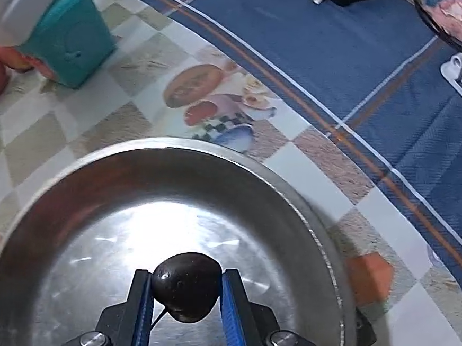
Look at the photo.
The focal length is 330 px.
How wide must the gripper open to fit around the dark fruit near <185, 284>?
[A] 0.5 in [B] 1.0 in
B
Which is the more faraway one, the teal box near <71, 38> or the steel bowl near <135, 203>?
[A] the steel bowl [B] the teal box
B
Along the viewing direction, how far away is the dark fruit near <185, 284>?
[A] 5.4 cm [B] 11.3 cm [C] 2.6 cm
B
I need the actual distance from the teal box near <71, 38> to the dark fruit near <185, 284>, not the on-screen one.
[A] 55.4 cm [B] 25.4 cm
B
